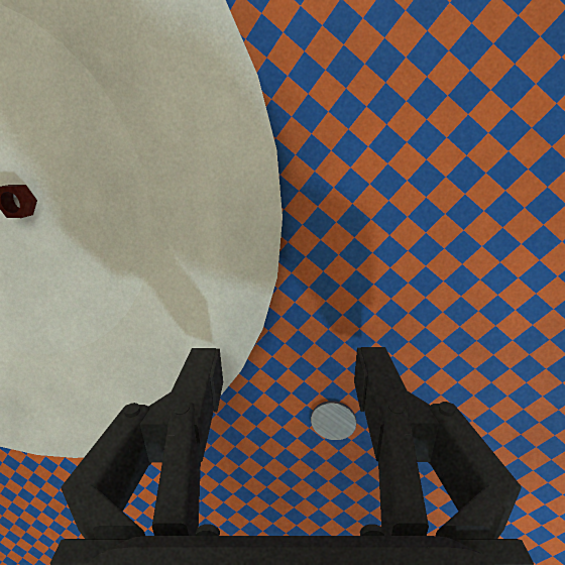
- Less than 50 centimetres between the lens and the coin at pixel <333, 420>? (Y/N)
- Y.
- What's the camera-distance offset of the surface at <290, 464> beyond the surface at <308, 17>? Use a full sentence.
- Compared with the surface at <308, 17>, the surface at <290, 464> is farther from the lens by 7.1 centimetres.
- the surface at <0, 506> further than 40 centimetres from cam
(Y/N)
- N.
- what is distance of the nut at pixel <10, 204> to the camera
Tell me briefly.
- The depth of the nut at pixel <10, 204> is 17.0 centimetres.
- How far away from the viewer does the surface at <60, 124> sit? Use a full sentence.
- Measured from the camera, the surface at <60, 124> is 15.6 centimetres away.
- Measure the straight-line distance from the nut at pixel <10, 204> to the surface at <60, 124>. Use a full sentence.
- distance from the nut at pixel <10, 204> to the surface at <60, 124> is roughly 4.3 centimetres
